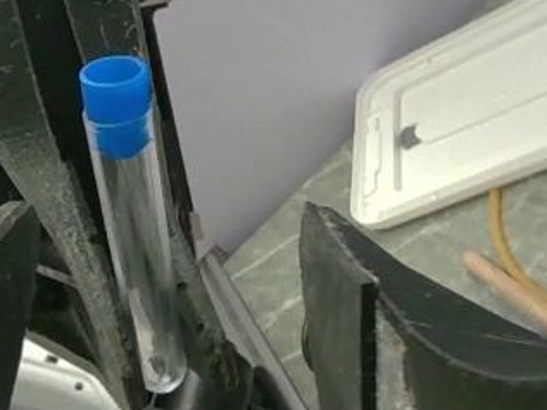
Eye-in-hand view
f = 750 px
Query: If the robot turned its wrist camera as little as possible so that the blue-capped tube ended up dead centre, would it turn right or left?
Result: Left
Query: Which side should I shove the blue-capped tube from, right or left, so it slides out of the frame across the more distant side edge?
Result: Left
